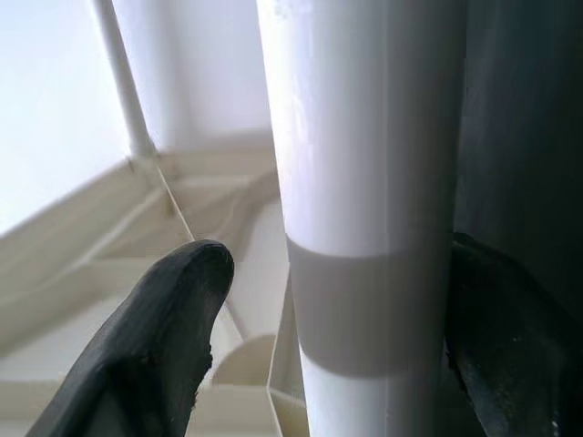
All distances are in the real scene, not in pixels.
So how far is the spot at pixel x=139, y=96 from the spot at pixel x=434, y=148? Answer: The distance is about 61.5 cm.
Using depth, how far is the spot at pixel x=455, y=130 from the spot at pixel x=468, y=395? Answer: Just about 5.4 cm.
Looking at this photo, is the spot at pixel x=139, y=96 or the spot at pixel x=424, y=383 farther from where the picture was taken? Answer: The more distant is the spot at pixel x=139, y=96.
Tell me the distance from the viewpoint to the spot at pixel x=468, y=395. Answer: Maybe 7.5 cm.
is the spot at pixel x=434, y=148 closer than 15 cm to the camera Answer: yes
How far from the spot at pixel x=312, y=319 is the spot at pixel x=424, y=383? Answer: Best guess: 2.9 cm.
